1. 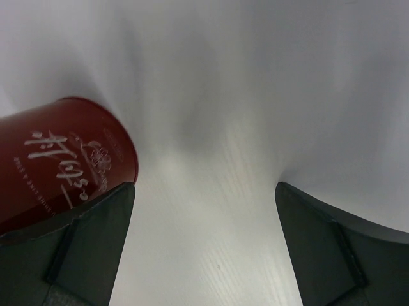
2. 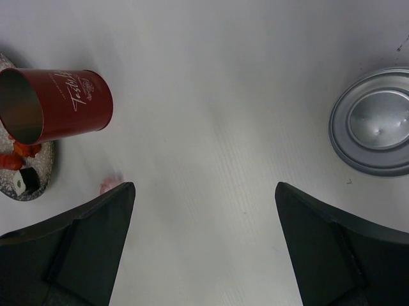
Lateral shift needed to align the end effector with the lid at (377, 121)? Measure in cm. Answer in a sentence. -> The arm's lateral step to align the jaws with the lid at (377, 121) is 15.3 cm to the right.
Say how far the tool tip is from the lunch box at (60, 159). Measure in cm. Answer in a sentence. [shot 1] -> The straight-line distance between the gripper tips and the lunch box at (60, 159) is 7.7 cm.
